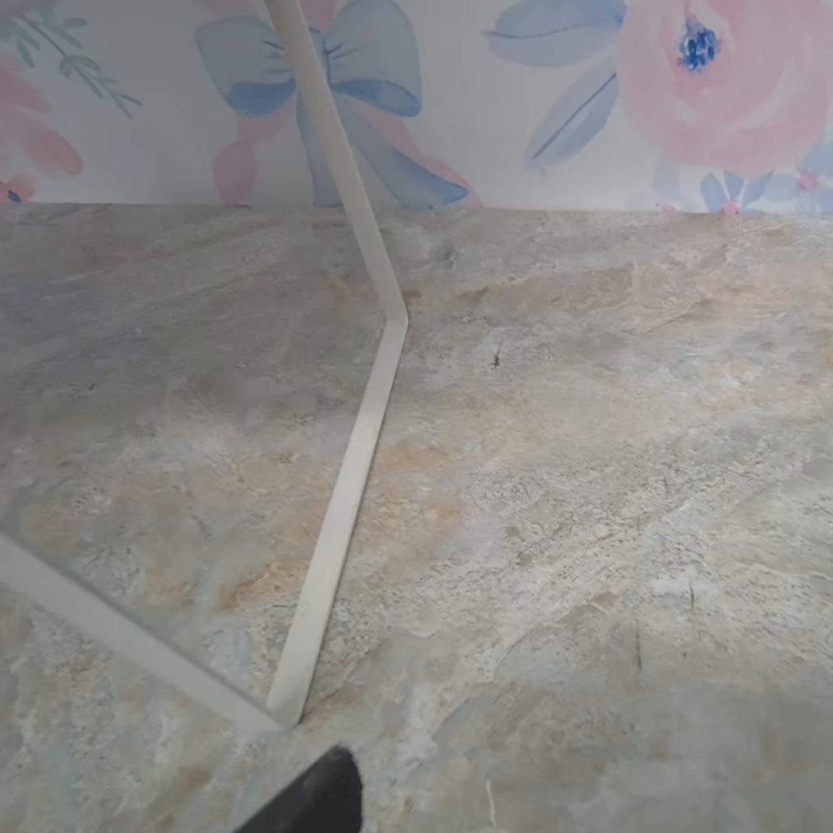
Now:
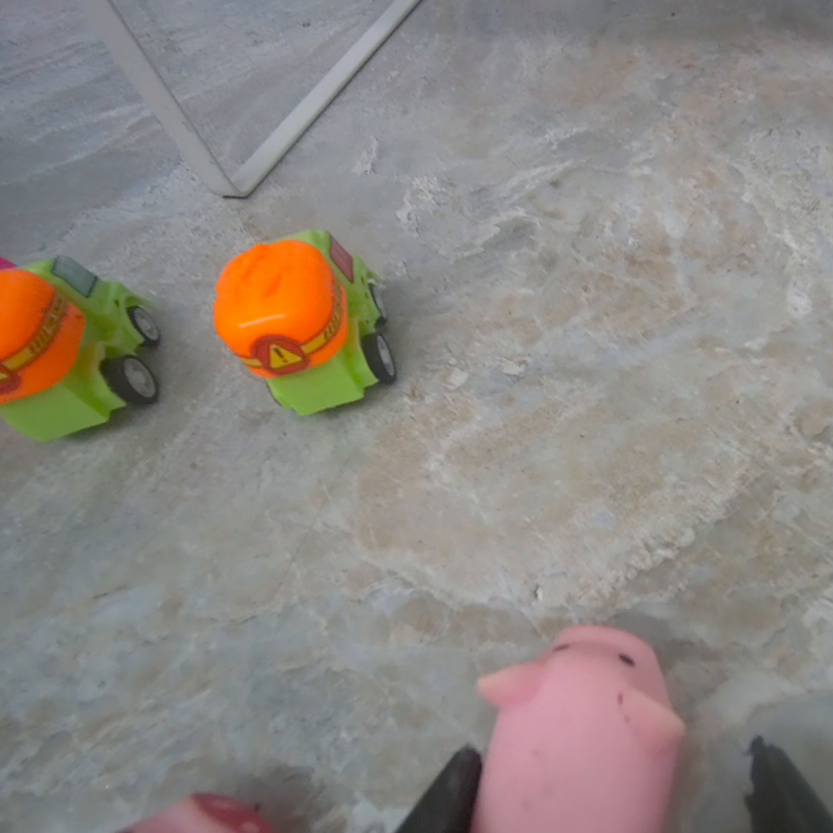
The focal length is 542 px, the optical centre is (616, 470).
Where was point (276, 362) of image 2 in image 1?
out of view
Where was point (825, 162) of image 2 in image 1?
[131, 592]
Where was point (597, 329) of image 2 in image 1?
out of view
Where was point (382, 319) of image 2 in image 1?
out of view
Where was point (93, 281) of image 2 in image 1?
out of view
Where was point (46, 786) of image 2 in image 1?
out of view
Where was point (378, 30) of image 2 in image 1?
out of view
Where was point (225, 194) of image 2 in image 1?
out of view
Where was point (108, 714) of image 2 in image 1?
out of view
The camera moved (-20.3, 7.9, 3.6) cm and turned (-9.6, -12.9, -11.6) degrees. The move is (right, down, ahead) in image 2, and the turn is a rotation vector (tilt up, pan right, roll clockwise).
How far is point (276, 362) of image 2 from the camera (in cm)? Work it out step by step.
Match in image 1: out of view, so can't triangulate
Depth: about 12.5 cm
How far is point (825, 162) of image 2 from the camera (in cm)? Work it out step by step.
Match in image 1: (131, 592)
Lens distortion: small, but non-square pixels can throw off triangulation
Depth: about 19.5 cm
